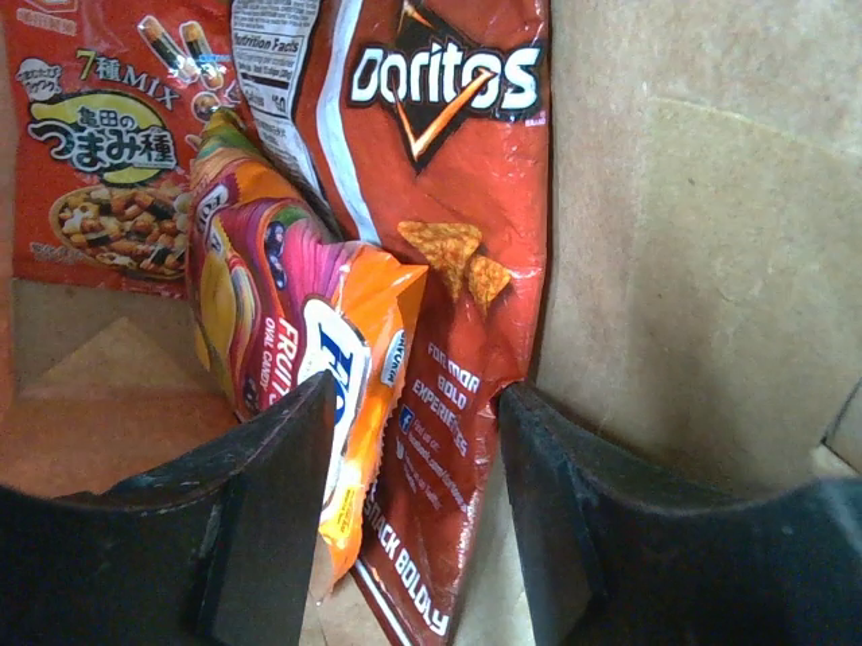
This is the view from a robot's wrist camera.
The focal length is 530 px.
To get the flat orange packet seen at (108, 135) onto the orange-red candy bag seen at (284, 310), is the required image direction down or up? Down
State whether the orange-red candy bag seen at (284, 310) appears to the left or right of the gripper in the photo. Left
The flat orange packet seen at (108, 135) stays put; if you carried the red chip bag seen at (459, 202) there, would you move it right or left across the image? Left
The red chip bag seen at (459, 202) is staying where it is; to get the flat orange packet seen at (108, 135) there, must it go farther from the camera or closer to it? Closer
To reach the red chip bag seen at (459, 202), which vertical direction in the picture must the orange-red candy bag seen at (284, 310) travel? Up
